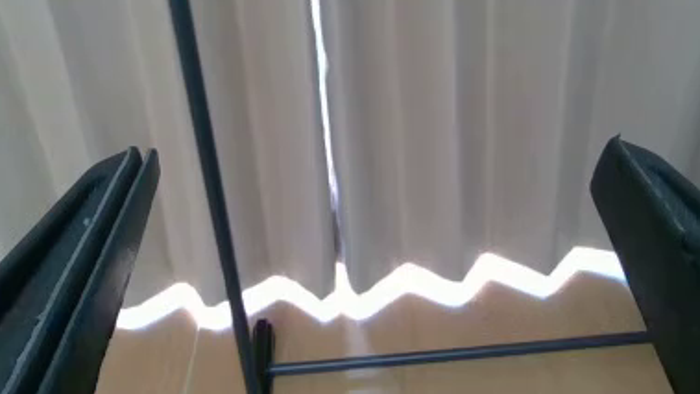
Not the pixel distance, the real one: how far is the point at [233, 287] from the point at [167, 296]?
39.6 centimeters

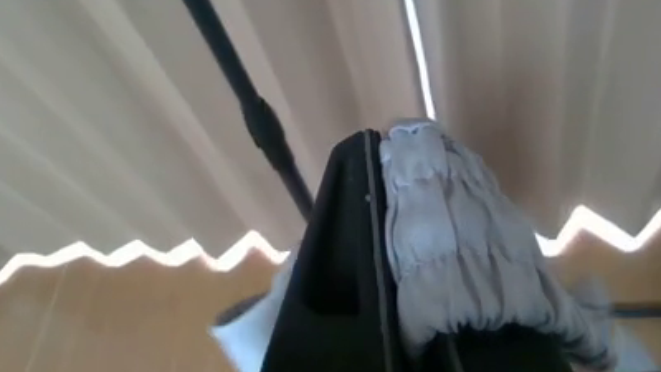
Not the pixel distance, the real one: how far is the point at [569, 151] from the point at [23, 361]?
139.0 centimeters

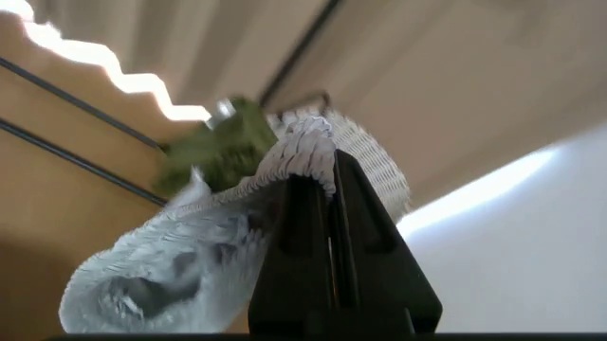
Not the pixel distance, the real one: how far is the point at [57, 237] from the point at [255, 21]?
66.6 centimeters

